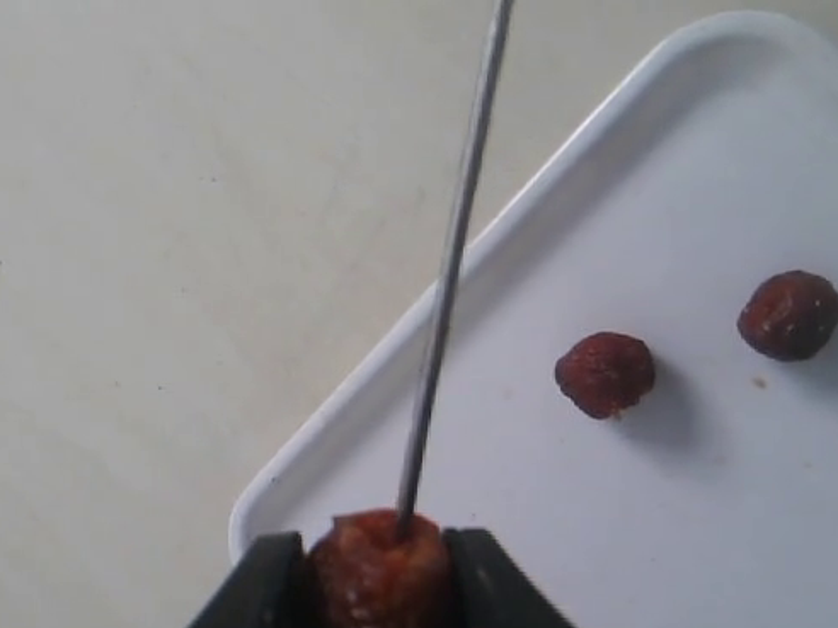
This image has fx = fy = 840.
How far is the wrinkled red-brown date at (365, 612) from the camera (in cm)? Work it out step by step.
Physical size ≈ 1.9 cm
Opposite edges: (303, 617), (453, 607)
Size in pixels = √((453 - 303)² + (617 - 607)²) = 150 px
Distance from the camera = focal length × physical size / size in pixels = 840 × 1.9 / 150 = 10.6 cm
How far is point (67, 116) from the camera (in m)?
0.328
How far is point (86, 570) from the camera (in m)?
0.371
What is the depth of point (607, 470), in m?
0.273
